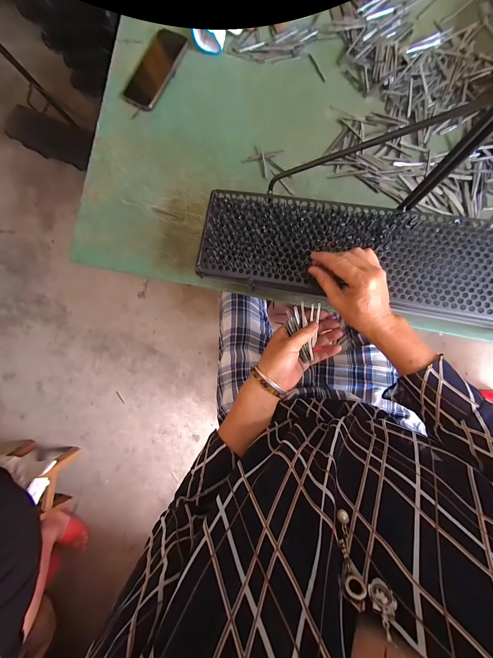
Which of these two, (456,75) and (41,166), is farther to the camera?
(41,166)

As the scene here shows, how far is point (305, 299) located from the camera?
43.0 centimetres

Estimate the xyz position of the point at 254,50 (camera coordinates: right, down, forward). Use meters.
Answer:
(0.017, -0.563, 0.482)

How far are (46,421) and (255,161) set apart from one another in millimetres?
1592

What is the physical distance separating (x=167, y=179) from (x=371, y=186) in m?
0.399

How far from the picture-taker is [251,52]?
1.583ft

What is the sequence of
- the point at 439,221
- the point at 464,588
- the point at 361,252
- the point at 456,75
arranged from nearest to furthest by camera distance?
the point at 464,588
the point at 361,252
the point at 439,221
the point at 456,75

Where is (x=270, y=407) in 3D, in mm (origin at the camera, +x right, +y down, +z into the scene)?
(34, 111, 337)

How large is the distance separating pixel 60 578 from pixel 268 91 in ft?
6.699

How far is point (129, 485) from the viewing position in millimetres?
1171

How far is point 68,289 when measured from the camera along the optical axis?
1175 mm

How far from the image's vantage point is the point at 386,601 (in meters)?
0.161

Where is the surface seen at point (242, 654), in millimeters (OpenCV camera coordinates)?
(-2, 196, 143)

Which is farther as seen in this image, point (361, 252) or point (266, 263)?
point (266, 263)

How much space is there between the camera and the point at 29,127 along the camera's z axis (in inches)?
44.85

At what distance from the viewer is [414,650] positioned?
0.456ft

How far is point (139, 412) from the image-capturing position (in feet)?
3.818

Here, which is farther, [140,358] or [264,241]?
[140,358]

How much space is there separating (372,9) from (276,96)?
0.227 metres

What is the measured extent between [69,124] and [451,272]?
157.5 centimetres

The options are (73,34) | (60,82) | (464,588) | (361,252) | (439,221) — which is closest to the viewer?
(464,588)

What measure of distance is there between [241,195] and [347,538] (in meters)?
0.452

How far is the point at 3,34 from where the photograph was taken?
1.144 m
